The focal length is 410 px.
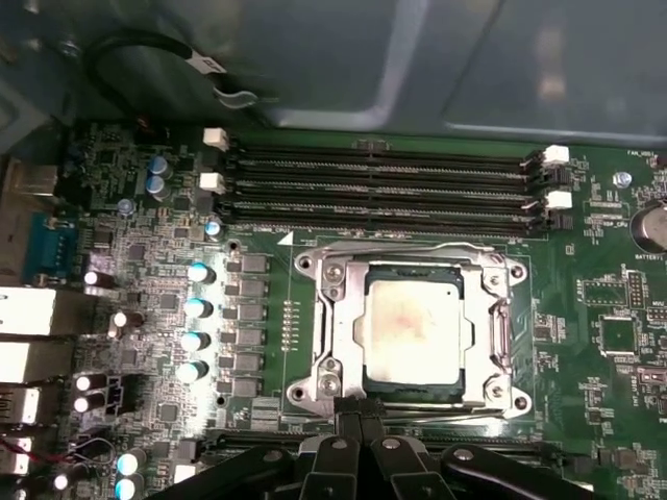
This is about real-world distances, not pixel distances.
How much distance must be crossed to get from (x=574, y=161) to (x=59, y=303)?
0.230 metres

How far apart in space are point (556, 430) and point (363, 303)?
98 mm

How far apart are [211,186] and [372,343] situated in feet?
0.303

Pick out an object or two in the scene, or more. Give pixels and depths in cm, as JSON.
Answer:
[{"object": "cpu cover", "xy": [489, 349], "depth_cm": 17.1}, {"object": "green circuit board", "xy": [137, 260], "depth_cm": 18.1}]

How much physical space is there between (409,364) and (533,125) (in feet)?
0.393

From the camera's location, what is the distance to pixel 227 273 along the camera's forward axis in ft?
0.592

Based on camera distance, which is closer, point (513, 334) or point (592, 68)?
point (592, 68)

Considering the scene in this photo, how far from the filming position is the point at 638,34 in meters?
0.127

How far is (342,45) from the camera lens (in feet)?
0.469

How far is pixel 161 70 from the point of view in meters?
0.156

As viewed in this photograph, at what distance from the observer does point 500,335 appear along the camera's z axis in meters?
0.173

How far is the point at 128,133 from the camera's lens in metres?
0.191

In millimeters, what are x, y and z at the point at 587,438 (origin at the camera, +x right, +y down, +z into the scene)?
(107, 77, 173)

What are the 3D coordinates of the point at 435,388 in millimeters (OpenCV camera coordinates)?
(43, 56, 172)

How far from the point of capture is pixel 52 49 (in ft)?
0.454

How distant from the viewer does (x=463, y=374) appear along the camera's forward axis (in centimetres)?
17.0

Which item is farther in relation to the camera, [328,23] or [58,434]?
[58,434]
